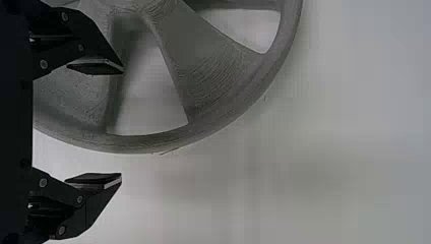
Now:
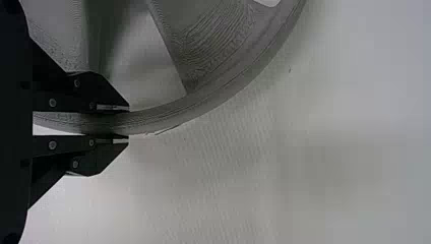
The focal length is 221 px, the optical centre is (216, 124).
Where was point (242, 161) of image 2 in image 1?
[220, 173]
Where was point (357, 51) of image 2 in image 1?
[320, 85]
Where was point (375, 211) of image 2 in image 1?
[330, 221]
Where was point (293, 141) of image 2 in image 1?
[264, 159]
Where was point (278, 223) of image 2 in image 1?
[248, 227]
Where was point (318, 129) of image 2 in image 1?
[285, 149]
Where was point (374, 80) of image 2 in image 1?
[334, 111]
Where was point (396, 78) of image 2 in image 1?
[352, 110]
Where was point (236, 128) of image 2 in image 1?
[216, 145]
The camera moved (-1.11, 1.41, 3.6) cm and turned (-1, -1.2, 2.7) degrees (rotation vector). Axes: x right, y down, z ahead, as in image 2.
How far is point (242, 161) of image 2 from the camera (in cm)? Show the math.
In image 1: (220, 173)
Lens distortion: small
Corrected for the turn = (220, 173) rotated by (1, 1.2, -2.7) degrees = (227, 169)
Disparity in x = 227 − 242 = -15 px
Pixels from centre = 227 − 216 = 11 px
Depth = (focal length × move right − pixels from centre × move ahead) ÷ disparity = (221 × (-1.11) − 11 × 3.6) ÷ (-15) = (-245.31 − 39.6) ÷ (-15) = -284.91 ÷ (-15) = 19.0 cm
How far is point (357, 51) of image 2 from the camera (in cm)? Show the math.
In image 1: (320, 85)
Lens distortion: small
Corrected for the turn = (320, 85) rotated by (1, 1.2, -2.7) degrees = (324, 76)
Disparity in x = 324 − 357 = -33 px
Pixels from centre = 324 − 216 = 108 px
Depth = (focal length × move right − pixels from centre × move ahead) ÷ disparity = (221 × (-1.11) − 108 × 3.6) ÷ (-33) = (-245.31 − 388.8) ÷ (-33) = -634.11 ÷ (-33) = 19.2 cm
